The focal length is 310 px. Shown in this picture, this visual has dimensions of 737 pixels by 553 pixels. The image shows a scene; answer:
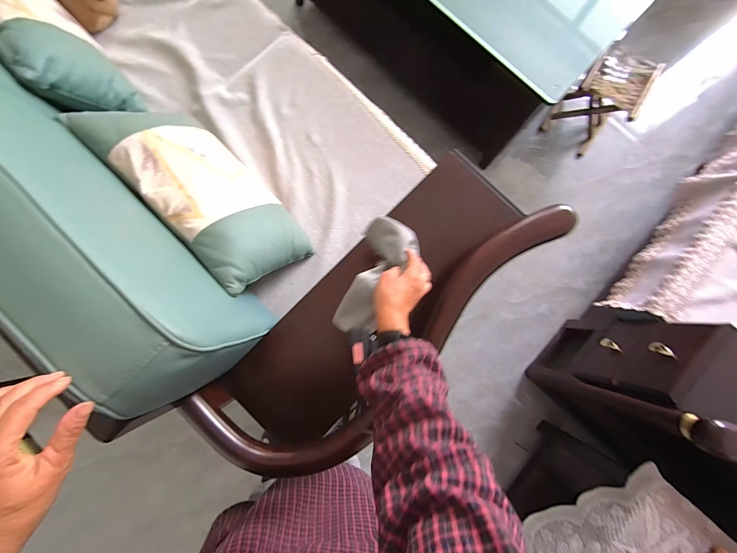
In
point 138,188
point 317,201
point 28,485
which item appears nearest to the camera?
point 28,485

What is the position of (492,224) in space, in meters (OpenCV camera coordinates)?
(0.284, -0.119, 0.709)

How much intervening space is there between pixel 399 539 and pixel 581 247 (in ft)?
4.710

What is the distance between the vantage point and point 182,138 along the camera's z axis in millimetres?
718

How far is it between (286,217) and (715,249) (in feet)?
4.165

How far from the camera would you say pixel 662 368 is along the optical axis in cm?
81.8

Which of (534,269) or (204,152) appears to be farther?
(534,269)

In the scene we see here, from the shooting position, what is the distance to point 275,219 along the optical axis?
75.5 cm

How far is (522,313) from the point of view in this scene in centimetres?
129.1

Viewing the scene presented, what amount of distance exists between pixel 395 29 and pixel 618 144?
1.111m

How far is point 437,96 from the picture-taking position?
52.02 inches

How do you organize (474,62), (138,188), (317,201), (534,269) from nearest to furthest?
(138,188) < (317,201) < (474,62) < (534,269)

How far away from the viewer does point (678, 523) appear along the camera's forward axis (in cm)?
75.9

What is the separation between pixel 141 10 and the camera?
36.43 inches

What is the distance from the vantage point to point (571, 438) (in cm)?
109.8

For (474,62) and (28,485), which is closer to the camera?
(28,485)

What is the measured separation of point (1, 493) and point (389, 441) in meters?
0.337

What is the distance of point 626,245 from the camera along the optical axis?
4.389 ft

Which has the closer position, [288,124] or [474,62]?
[288,124]

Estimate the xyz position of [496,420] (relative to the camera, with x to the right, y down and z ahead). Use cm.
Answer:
(50.7, 57.1, 123.0)

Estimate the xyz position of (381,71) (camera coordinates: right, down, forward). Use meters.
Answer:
(0.059, -0.923, 1.399)

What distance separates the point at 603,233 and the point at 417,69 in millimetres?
1076

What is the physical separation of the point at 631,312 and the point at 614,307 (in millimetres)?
46
